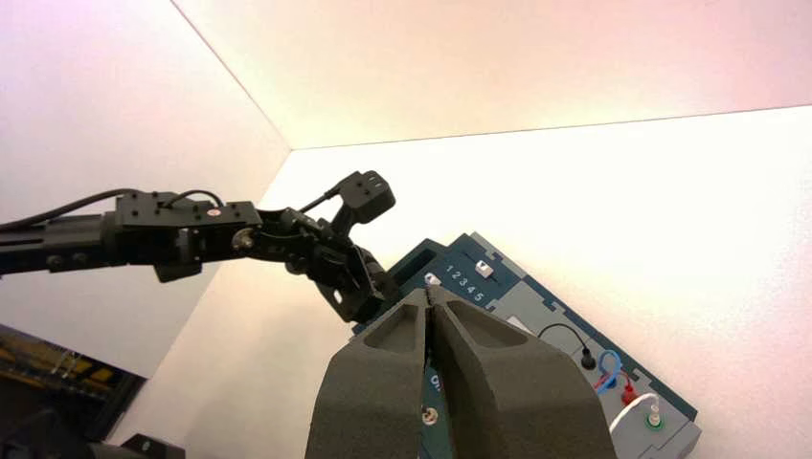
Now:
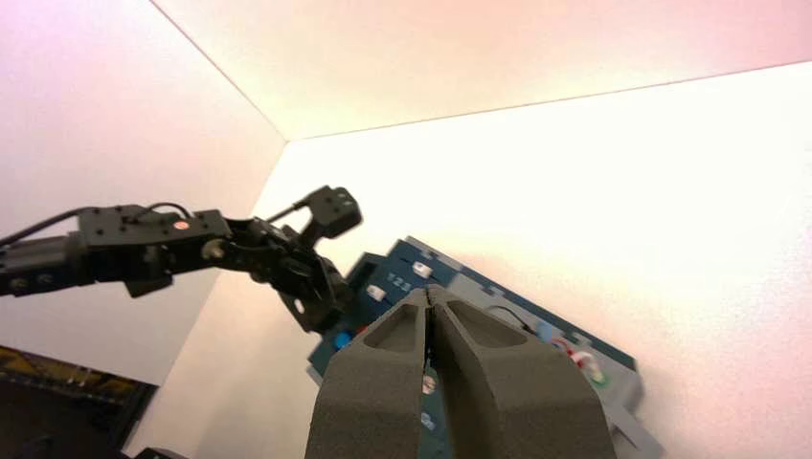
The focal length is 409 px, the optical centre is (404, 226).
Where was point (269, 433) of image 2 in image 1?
[260, 427]
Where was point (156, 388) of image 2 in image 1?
[145, 381]
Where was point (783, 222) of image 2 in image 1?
[751, 245]
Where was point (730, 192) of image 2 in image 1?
[705, 216]
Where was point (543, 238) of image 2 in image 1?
[534, 250]
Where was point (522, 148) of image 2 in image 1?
[517, 167]
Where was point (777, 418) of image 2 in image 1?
[739, 418]
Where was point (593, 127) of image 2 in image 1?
[584, 152]
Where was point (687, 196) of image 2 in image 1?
[668, 218]
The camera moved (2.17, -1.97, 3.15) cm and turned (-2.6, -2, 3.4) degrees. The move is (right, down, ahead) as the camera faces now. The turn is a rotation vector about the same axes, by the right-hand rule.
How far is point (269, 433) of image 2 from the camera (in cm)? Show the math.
In image 1: (260, 427)
Lens distortion: small
Corrected for the turn = (260, 427) rotated by (2.6, 2, -3.4) degrees = (290, 410)
Parallax in y = 410 − 433 = -23 px
Pixels from centre = 410 − 226 = 184 px
Depth = (focal length × move down − pixels from centre × move ahead) / parallax = (409 × (-1.97) − 184 × 3.15) / (-23) = (-805.73 − 579.6) / (-23) = -1385.33 / (-23) = 60.2 cm
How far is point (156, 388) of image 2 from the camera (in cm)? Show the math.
In image 1: (145, 381)
Lens distortion: small
Corrected for the turn = (145, 381) rotated by (2.6, 2, -3.4) degrees = (177, 371)
Parallax in x = 177 − 156 = 21 px
Pixels from centre = 177 − 404 = -227 px
Depth = (focal length × move right − pixels from centre × move ahead) / parallax = (409 × 2.17 − (-227) × 3.15) / 21 = (887.53 − (-715.05)) / 21 = 1602.58 / 21 = 76.3 cm
